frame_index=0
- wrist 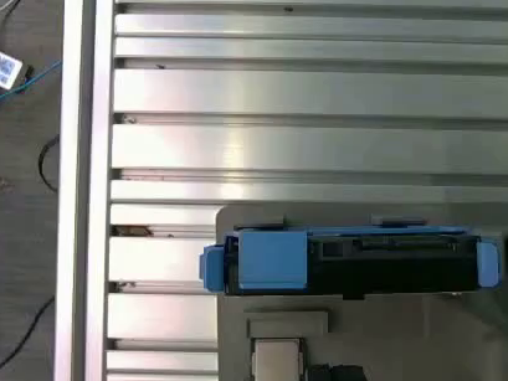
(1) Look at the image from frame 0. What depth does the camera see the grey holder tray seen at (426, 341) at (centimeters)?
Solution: 32.5
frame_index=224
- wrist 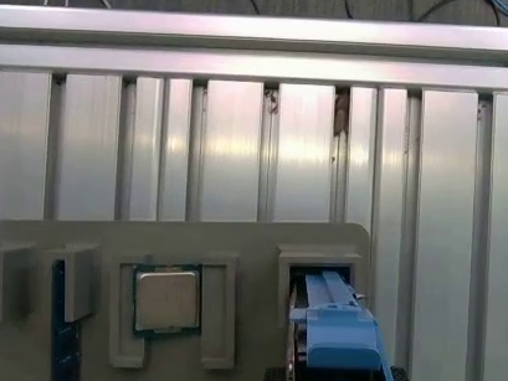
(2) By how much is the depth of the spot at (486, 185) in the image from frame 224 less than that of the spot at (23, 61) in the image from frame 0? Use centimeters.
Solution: 99.6
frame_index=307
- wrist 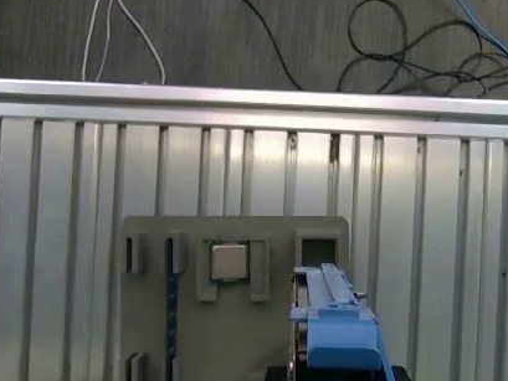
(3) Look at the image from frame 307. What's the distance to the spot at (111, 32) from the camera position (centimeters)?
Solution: 136.5
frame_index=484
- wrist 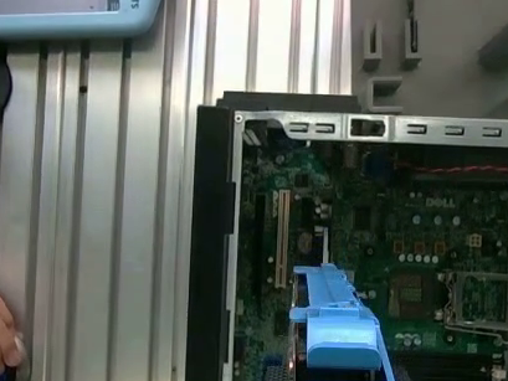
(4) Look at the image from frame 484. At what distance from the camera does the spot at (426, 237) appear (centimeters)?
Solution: 42.5
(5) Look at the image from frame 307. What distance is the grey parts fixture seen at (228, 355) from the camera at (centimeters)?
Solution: 44.6
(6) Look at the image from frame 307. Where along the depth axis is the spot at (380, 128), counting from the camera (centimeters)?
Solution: 44.7
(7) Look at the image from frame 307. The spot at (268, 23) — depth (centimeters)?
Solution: 131.2
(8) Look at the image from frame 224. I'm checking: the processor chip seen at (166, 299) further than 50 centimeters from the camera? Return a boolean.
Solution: False
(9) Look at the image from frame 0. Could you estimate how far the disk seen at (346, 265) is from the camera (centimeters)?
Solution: 18.9
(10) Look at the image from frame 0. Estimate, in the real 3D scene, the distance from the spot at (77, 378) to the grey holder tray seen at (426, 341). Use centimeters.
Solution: 24.6
